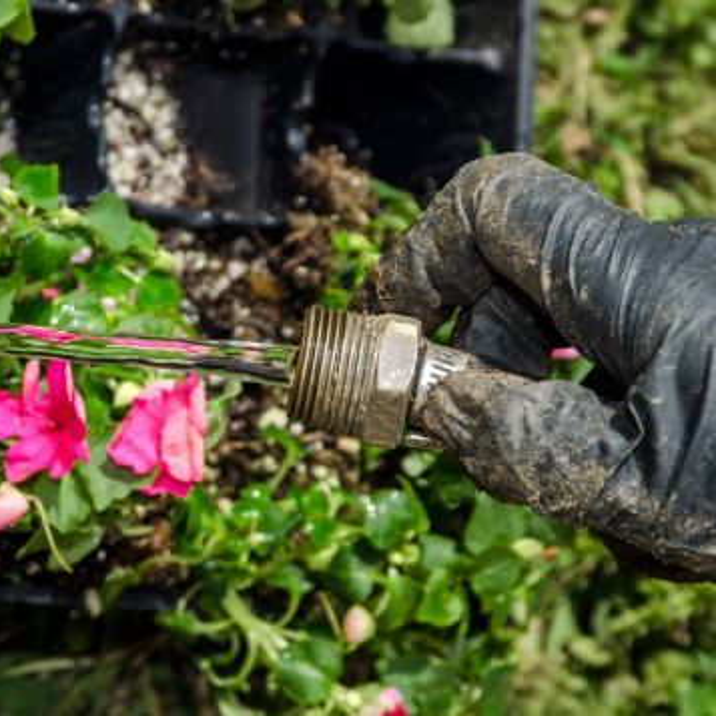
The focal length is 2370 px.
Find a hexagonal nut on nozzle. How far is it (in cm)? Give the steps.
Position in the image: (392, 380)
Edge pixels: (382, 444), (404, 315)
Size in pixels = √((404 − 382)² + (444 − 315)²) = 131 px
Physical size ≈ 2.8 cm
Depth = focal length × physical size ÷ size in pixels = 2370 × 2.8 ÷ 131 = 50.7 cm
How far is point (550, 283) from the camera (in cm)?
51.4
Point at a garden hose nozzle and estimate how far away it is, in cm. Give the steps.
Position in the image: (366, 376)
Edge pixels: (291, 374), (464, 368)
Size in pixels = √((464 − 291)² + (374 − 368)²) = 173 px
Physical size ≈ 3.7 cm
Depth = focal length × physical size ÷ size in pixels = 2370 × 3.7 ÷ 173 = 50.7 cm
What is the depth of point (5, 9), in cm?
59.7
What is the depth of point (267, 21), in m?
0.718
